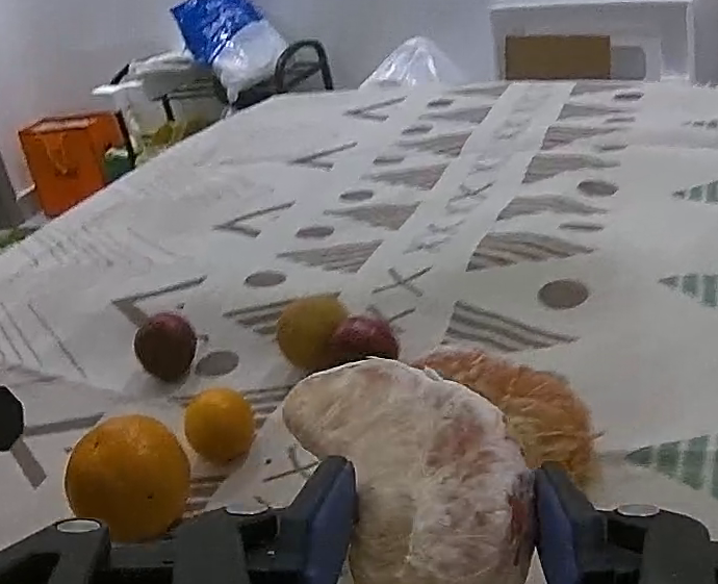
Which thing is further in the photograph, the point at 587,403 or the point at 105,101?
the point at 105,101

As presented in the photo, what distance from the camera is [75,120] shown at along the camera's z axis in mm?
2445

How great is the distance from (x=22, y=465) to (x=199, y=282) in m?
0.117

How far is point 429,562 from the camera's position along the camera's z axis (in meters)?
0.120

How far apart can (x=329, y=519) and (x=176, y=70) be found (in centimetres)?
208.5

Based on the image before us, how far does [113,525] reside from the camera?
214mm

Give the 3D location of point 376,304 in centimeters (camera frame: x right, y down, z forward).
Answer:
(0.7, 0.5, 30.1)

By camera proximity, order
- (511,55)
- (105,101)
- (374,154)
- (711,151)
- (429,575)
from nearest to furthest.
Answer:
1. (429,575)
2. (711,151)
3. (374,154)
4. (511,55)
5. (105,101)

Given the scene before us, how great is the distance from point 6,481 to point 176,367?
8.1 centimetres

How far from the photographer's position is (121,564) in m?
0.088

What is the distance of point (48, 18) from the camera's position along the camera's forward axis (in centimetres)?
240.2

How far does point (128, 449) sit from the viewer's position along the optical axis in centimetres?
21.7

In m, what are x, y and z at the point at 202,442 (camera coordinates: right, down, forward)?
(-0.051, 0.048, 0.246)

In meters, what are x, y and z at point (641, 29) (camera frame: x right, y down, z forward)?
(0.602, -0.573, 1.539)

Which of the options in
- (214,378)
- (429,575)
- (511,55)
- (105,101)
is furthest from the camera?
(105,101)

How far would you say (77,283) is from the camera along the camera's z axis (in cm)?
38.5

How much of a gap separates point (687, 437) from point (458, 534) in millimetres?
118

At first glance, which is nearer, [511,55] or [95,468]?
[95,468]

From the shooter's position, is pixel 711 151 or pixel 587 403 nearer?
pixel 587 403

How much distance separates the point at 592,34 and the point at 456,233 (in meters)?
1.449

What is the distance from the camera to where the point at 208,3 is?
189.0 cm

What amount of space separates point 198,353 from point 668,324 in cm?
18.2

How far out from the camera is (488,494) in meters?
0.126
